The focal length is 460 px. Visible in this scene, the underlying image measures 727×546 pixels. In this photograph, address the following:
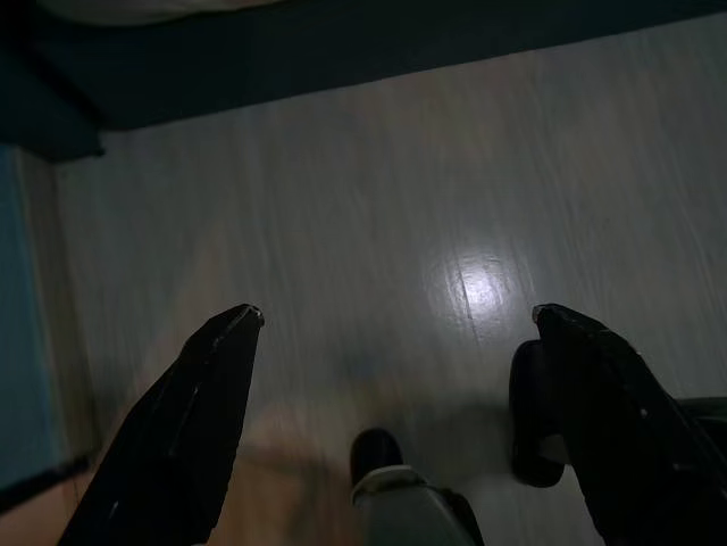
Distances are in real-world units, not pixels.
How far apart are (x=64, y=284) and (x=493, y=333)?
57.6 cm

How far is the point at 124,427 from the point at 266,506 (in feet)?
1.957

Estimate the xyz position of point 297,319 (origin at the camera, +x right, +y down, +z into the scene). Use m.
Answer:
(-0.096, 0.066, 0.628)

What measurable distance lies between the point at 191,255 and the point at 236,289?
0.265ft

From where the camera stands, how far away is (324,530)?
1.928 ft

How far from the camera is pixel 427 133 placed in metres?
0.671

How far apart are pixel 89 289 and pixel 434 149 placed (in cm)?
52.3

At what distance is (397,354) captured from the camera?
2.047 ft

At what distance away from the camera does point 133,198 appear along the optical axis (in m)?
0.656

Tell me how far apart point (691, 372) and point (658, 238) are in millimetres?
188

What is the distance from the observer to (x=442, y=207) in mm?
655

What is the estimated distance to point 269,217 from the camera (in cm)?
65.0

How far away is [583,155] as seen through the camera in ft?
2.196

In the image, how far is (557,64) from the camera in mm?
690

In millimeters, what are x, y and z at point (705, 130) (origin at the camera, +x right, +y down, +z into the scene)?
(496, -205, 674)

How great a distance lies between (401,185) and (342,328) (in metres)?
0.217

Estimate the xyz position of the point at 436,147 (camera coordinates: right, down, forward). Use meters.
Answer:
(0.100, -0.178, 0.668)

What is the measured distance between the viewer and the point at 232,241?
644mm
